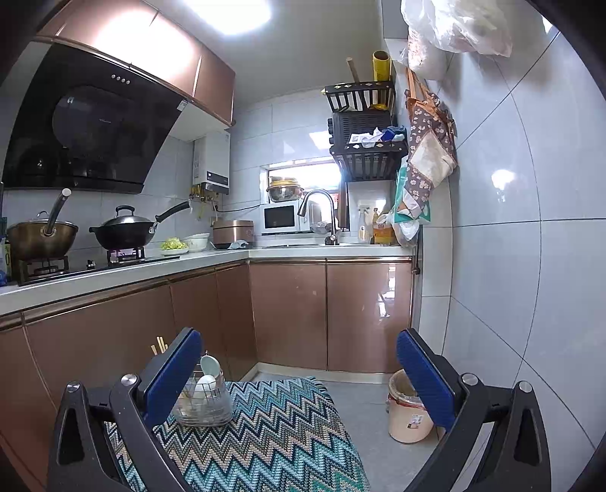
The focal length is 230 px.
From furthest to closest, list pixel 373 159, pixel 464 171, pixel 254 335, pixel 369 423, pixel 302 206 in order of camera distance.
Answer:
pixel 302 206
pixel 254 335
pixel 373 159
pixel 369 423
pixel 464 171

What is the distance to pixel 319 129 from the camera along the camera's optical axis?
1.673 meters

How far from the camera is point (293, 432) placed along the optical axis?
1.307ft

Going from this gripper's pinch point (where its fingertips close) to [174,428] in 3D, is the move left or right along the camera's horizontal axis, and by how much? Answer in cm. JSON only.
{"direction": "left", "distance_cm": 28.5}

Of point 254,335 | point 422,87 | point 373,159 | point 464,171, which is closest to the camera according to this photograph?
point 464,171

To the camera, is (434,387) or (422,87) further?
(422,87)

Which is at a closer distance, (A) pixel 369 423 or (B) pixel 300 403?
(B) pixel 300 403

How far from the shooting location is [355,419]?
0.927m

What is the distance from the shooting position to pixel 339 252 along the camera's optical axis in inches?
46.28

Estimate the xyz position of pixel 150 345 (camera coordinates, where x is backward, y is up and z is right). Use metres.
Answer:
(-0.643, -0.279, -0.508)

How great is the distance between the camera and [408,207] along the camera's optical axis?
804 mm

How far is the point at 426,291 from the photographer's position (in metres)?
0.906

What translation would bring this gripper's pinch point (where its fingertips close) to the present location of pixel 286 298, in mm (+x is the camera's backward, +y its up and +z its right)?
(-1165, -159, -75)

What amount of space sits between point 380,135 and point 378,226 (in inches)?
27.00

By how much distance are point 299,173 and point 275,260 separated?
2.859 ft

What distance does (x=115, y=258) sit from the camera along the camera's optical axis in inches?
30.66

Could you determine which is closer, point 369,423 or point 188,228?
point 369,423

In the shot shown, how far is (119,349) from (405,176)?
1259mm

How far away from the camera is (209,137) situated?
4.962ft

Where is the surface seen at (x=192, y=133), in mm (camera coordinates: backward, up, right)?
(-1345, 931, -757)

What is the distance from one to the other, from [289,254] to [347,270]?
1.052 ft

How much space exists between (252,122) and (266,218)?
0.945 m

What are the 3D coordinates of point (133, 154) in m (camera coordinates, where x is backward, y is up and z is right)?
(-0.865, 0.557, -0.840)

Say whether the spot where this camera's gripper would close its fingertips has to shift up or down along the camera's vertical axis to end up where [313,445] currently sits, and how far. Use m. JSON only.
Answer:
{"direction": "down", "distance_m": 0.321}

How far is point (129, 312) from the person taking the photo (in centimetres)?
57.5

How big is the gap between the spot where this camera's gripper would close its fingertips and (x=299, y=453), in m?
0.386

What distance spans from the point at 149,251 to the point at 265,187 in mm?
1067
